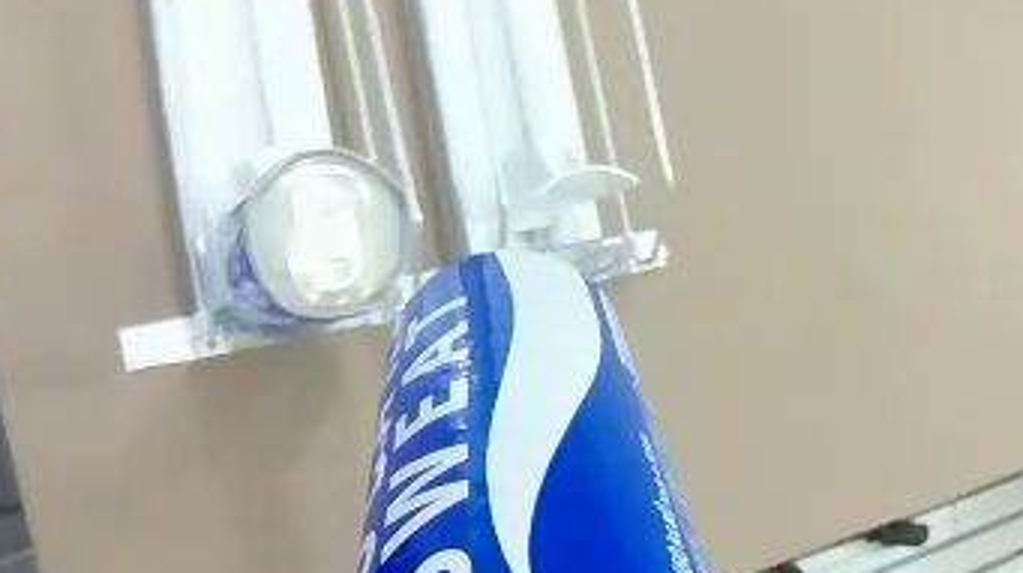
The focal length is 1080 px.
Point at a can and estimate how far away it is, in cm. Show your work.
Position in the image: (322, 232)
Opposite edges: (318, 151), (318, 322)
Size in pixels = 322 - 151 = 171 px
Physical size ~ 5.2 cm
Depth = focal length * physical size / size in pixels = 1080 * 5.2 / 171 = 32.8 cm
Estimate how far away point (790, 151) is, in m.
0.54
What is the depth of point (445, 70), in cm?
46.7
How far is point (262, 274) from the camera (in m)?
0.31
